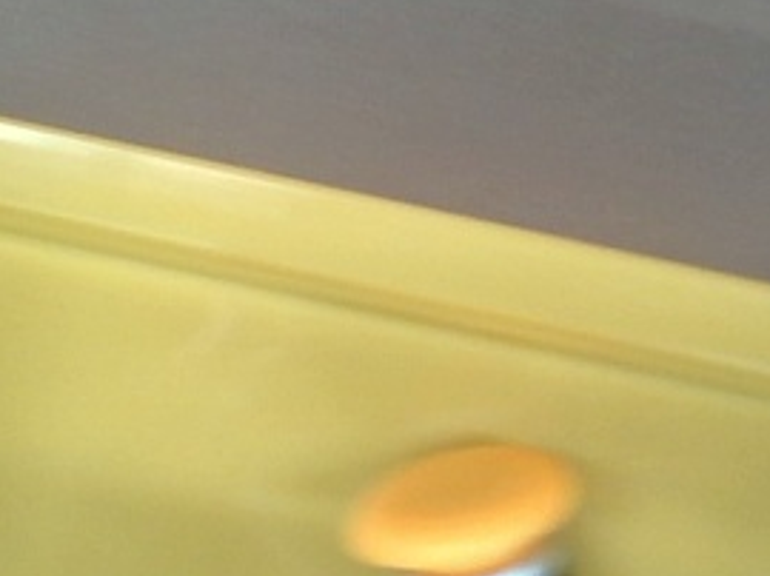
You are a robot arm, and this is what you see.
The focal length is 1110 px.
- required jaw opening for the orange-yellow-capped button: 0.9 inches
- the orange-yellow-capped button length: 1.8 inches
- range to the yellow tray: 8.3 inches
